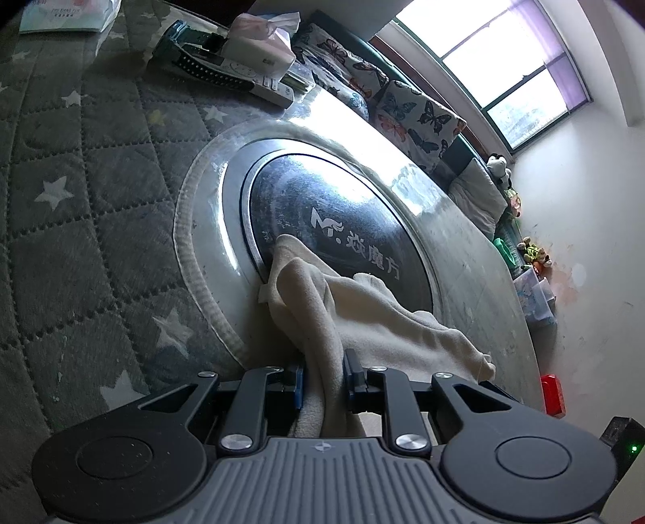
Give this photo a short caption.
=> Gripper holding a cream cloth
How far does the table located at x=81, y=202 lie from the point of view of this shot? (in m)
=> 0.118 m
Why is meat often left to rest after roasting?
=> Resting helps the meat keep more of its juices when it is cut.
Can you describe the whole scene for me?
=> A black gripper holds a cream cloth over a shiny surface with a dark round panel set into it. A grey quilted cover with white stars lies to the left. Behind are patterned cushions, soft toys and a bright window.
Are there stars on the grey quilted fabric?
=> Yes, white stars.
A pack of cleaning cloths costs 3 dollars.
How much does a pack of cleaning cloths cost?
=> A pack of cleaning cloths costs 3 dollars.
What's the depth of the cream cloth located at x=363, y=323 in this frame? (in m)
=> 0.194 m
